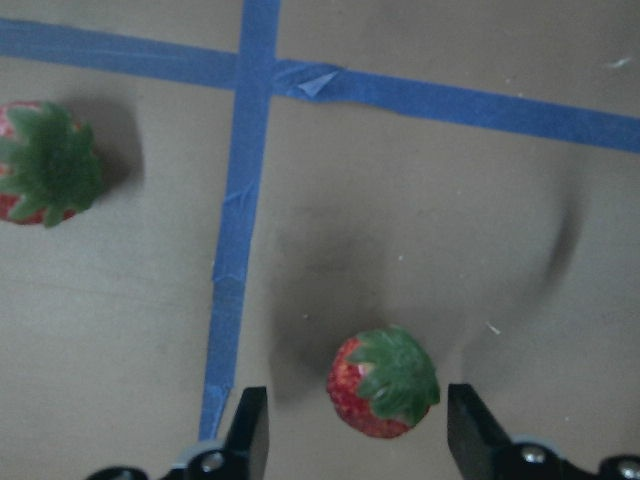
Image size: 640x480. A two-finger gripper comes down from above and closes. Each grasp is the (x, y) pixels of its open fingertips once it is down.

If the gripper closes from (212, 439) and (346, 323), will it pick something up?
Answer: No

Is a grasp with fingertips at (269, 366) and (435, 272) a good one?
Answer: No

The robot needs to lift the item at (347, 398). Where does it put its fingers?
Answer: [[294, 382], [459, 339]]

